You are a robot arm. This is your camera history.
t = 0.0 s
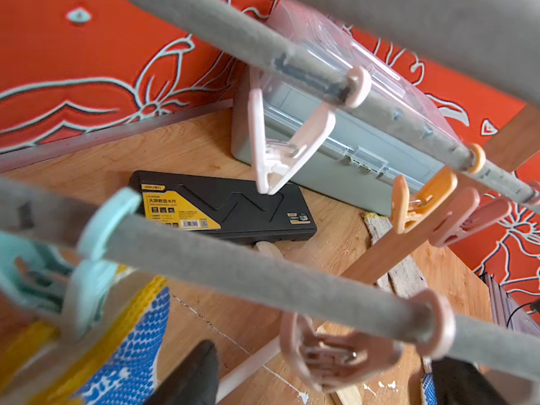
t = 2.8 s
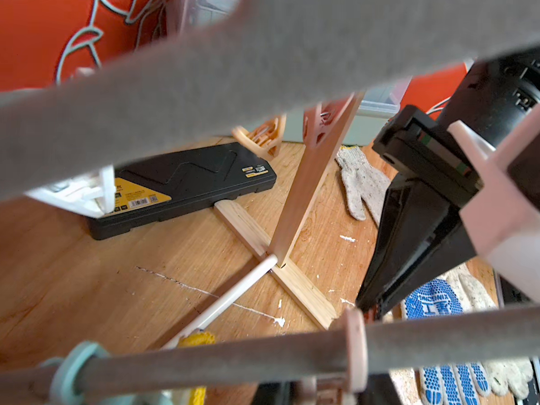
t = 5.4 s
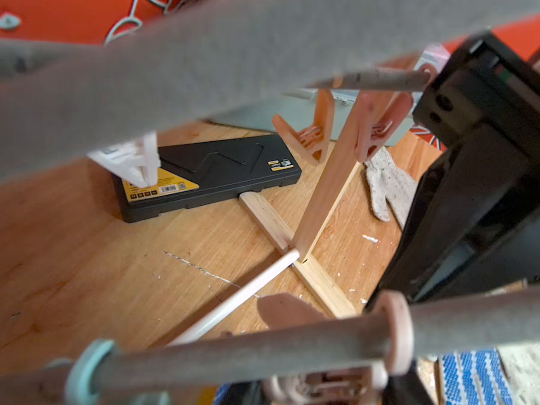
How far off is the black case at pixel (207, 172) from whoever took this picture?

436 mm

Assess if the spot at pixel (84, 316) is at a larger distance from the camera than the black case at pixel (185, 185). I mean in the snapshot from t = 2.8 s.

no

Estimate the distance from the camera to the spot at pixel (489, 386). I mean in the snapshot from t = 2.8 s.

391 mm

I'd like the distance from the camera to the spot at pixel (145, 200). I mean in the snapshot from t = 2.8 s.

407 mm

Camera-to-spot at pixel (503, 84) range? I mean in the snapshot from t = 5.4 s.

90 mm

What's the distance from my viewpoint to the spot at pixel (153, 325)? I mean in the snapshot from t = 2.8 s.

351 mm

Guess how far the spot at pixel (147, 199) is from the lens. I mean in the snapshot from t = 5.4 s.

388 mm

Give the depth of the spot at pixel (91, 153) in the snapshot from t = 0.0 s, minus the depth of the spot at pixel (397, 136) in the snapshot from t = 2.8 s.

241 mm

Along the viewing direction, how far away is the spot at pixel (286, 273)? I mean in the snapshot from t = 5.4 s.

405 mm

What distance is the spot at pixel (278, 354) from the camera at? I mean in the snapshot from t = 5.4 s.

70 mm

